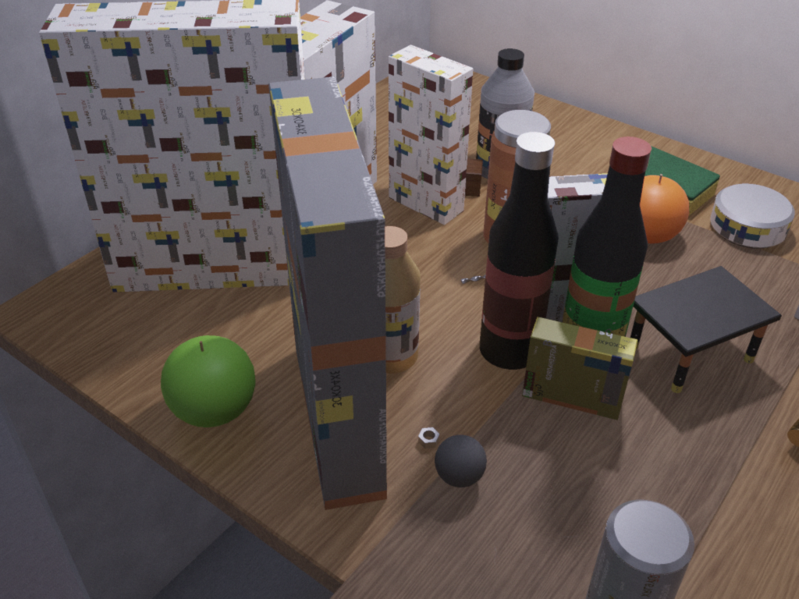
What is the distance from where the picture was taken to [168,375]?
0.729m

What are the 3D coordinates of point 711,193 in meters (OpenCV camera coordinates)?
(0.372, -0.127, 1.030)

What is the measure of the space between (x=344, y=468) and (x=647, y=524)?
0.239 meters

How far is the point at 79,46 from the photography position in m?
0.726

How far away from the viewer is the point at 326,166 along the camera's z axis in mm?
565

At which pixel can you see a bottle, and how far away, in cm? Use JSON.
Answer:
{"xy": [520, 257], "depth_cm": 73.3}

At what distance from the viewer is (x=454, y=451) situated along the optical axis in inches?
27.26

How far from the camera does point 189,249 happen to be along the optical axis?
0.873m

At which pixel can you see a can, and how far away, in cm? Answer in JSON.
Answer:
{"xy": [752, 215], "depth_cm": 94.9}

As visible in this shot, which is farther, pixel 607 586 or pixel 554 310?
pixel 554 310

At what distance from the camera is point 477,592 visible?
64.4cm

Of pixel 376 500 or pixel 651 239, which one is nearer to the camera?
pixel 376 500

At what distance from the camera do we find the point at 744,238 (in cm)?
95.3

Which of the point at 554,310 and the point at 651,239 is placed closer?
the point at 554,310

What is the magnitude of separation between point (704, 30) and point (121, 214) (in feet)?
2.369

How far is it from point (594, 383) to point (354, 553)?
25.3 centimetres

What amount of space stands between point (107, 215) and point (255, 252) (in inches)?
5.80

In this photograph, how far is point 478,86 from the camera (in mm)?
1253

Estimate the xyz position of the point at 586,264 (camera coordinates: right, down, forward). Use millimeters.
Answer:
(160, -30, 739)
